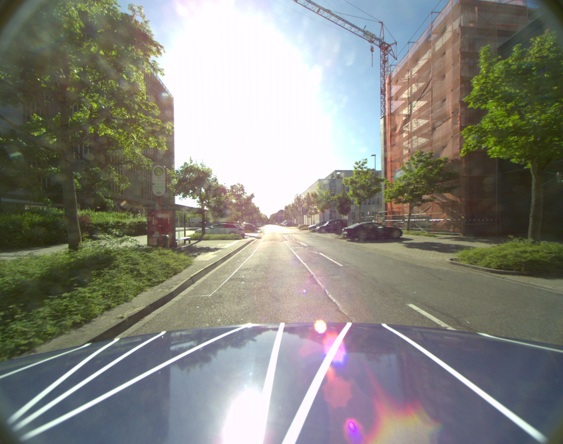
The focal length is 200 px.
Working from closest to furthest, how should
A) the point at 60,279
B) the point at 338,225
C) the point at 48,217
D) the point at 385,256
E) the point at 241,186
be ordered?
the point at 60,279
the point at 385,256
the point at 48,217
the point at 338,225
the point at 241,186

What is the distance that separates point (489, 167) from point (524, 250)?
14628mm

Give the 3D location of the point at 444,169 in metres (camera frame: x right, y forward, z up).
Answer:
(13.04, 15.91, 4.40)

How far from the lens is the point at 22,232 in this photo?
10115mm

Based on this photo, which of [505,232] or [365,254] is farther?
[505,232]

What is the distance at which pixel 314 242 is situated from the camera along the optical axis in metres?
15.9

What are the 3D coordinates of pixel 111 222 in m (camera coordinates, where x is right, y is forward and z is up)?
(-13.94, 16.06, 0.14)

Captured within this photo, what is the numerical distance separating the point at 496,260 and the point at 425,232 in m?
15.7

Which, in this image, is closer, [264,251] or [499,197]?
[264,251]

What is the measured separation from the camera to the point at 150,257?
5.95 meters

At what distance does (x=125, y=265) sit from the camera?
4.83 meters

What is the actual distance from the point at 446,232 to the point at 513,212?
5187mm

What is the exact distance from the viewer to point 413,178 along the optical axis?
1675 cm

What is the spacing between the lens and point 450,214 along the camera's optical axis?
16851mm

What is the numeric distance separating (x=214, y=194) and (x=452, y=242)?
17649mm

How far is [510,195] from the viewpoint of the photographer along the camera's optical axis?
17282 mm

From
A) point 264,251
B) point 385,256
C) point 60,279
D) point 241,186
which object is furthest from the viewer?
point 241,186

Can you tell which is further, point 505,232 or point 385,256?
point 505,232

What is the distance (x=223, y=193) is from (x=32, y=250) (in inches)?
435

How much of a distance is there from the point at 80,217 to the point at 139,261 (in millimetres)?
13565

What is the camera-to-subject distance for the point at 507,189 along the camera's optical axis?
17275 millimetres

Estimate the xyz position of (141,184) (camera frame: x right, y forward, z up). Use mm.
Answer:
(-23368, 32745, 6537)

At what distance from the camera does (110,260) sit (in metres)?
4.68
